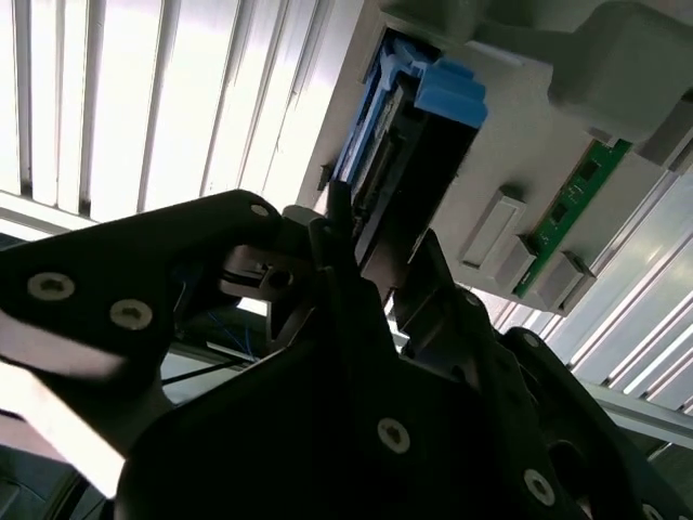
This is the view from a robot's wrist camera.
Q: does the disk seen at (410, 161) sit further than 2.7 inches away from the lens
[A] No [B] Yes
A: B
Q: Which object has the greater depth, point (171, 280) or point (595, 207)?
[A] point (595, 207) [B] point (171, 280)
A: A
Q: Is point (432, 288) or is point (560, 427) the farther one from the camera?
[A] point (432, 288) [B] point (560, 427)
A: A
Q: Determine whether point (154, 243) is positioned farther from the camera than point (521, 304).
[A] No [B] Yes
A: A
